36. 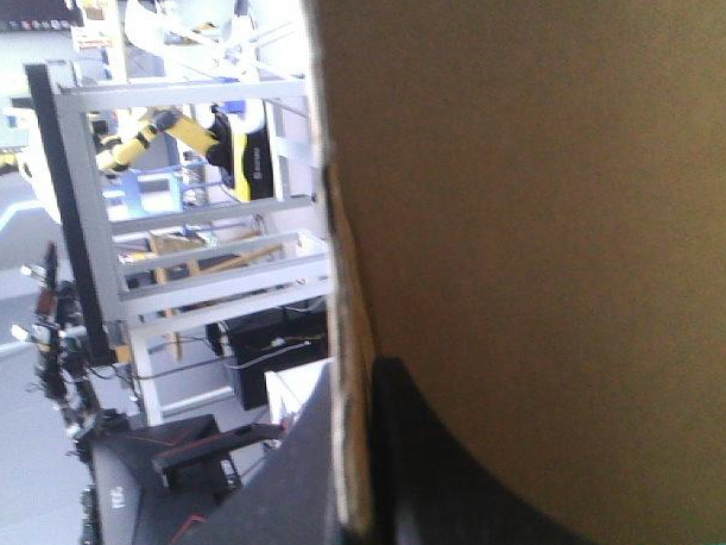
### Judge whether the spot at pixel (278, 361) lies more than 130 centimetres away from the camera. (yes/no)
yes

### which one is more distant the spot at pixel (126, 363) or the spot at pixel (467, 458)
the spot at pixel (126, 363)

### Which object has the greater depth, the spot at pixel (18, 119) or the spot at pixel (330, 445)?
the spot at pixel (18, 119)

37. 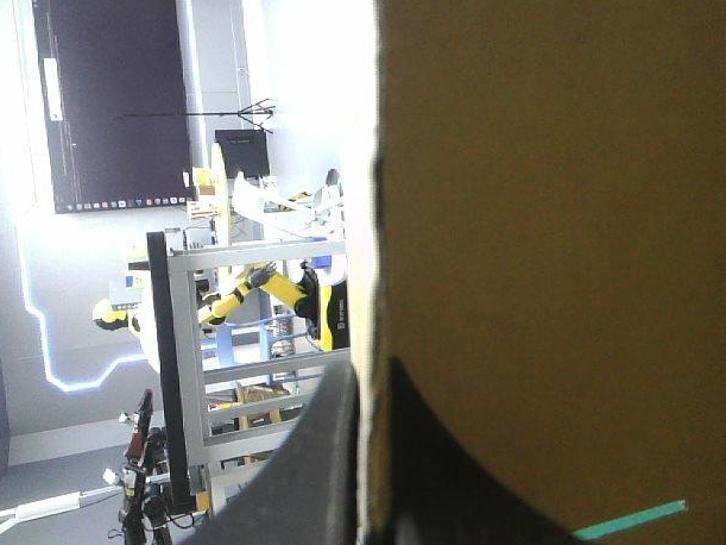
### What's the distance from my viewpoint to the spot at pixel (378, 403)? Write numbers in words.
ten centimetres

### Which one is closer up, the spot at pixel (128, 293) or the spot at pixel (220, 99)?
the spot at pixel (128, 293)

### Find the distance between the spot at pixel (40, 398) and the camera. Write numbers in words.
five hundred twenty centimetres

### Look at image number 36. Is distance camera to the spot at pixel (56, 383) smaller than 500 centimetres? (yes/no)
yes

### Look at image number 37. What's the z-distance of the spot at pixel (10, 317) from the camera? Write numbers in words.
five hundred three centimetres

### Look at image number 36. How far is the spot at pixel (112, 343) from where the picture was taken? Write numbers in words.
one hundred eighty centimetres

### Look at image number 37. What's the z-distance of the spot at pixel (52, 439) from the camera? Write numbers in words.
five hundred twenty-six centimetres

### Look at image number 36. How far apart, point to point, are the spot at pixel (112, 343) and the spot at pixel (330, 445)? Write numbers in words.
one hundred eighty-eight centimetres

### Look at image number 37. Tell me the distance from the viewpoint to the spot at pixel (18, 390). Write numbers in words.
five hundred fourteen centimetres

